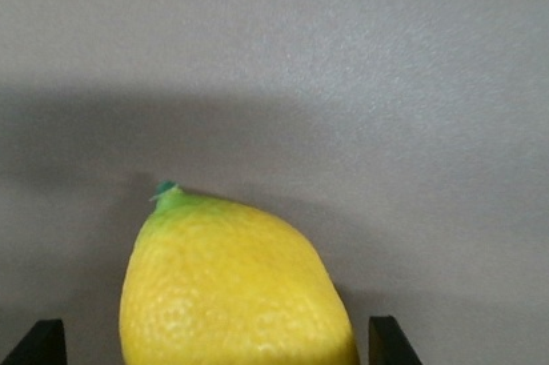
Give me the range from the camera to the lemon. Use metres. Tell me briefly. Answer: About 0.120m from the camera.
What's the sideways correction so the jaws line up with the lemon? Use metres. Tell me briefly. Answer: 0.008m right or so.
